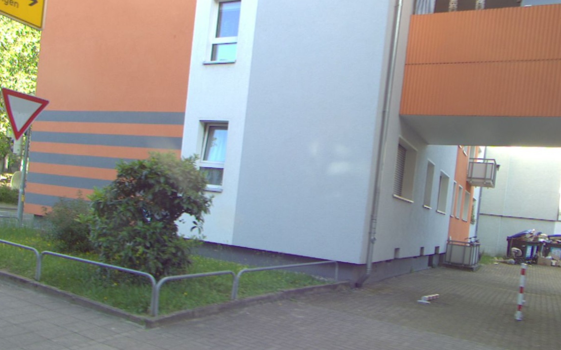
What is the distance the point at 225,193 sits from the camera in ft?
35.5

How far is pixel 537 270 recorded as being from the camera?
72.2 ft

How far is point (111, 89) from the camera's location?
12.7 metres

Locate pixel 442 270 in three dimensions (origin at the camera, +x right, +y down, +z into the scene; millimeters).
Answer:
(5886, 3315, 17342)

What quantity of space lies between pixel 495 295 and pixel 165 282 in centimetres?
789

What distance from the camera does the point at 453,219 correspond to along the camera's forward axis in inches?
792

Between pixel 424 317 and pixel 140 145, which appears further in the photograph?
pixel 140 145

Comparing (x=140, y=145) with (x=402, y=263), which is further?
(x=402, y=263)

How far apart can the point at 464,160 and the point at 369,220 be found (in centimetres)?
1360

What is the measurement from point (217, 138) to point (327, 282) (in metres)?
4.41

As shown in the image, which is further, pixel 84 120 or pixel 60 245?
pixel 84 120

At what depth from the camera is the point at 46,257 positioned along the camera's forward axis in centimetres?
752

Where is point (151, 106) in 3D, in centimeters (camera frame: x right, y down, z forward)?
(-313, -158, 1207)

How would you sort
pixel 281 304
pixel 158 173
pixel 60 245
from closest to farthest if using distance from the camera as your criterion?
pixel 158 173
pixel 281 304
pixel 60 245

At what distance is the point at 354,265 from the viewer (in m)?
9.50

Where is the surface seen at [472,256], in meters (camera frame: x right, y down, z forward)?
(7.44, 3.05, 18.58)

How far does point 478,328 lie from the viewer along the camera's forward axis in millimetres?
6879

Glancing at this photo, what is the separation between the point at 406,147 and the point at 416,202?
1671 millimetres

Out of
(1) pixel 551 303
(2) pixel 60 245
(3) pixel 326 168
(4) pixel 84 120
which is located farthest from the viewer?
(4) pixel 84 120

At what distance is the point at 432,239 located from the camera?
52.7 feet

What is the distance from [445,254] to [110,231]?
16.5 m

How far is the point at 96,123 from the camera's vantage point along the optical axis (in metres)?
12.9

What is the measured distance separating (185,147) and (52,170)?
4.51 m
